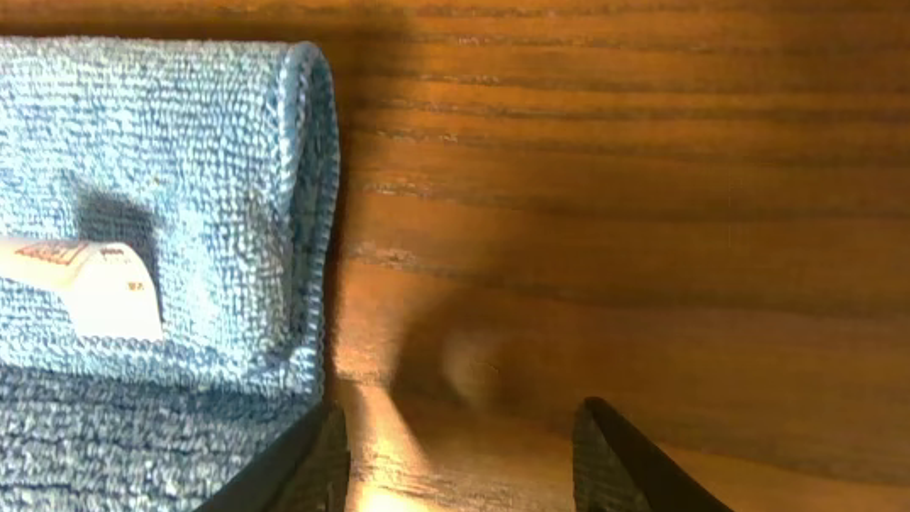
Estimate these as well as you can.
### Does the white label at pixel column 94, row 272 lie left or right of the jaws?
left

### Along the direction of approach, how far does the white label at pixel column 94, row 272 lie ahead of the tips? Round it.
~1 cm

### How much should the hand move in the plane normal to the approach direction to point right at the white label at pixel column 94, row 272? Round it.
left by 6 cm, then up by 3 cm

